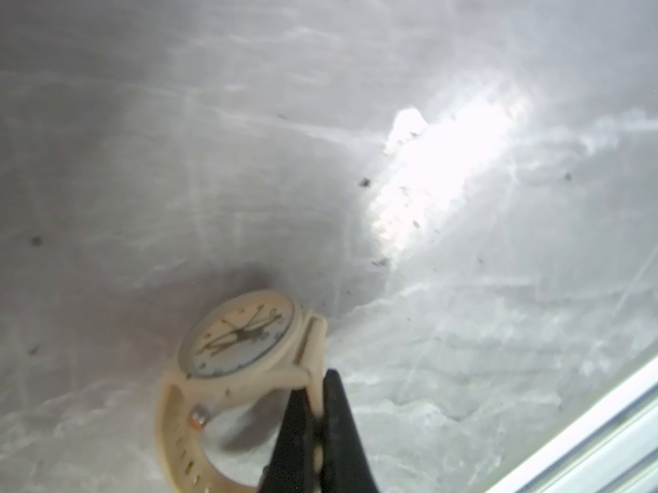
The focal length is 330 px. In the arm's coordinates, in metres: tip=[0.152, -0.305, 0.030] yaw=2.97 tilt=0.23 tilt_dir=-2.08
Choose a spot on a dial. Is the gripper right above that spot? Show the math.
Dial: at (238, 338)
Going straight down, the gripper lands at: (316, 348)
Offset right in the image ≈ -0.023 m
Offset up in the image ≈ 0.014 m
Image right, in the arm's axes = (cos(yaw), sin(yaw)) = (cos(2.97), sin(2.97)) = (-0.985, 0.171)
Image up, in the arm's axes = (-sin(yaw), cos(yaw)) = (-0.171, -0.985)
Move = offset right × image right + offset up × image up = -0.023 × (-0.985, 0.171) + 0.014 × (-0.171, -0.985) = (0.020, -0.018) m
New position = tip + move = (0.152, -0.305) + (0.020, -0.018) = (0.172, -0.323) m
Length of the move = √(0.020² + (-0.018)²) = 0.027 m
Lined up (within 0.02 m)? 0.027 ≥ 0.02, so no
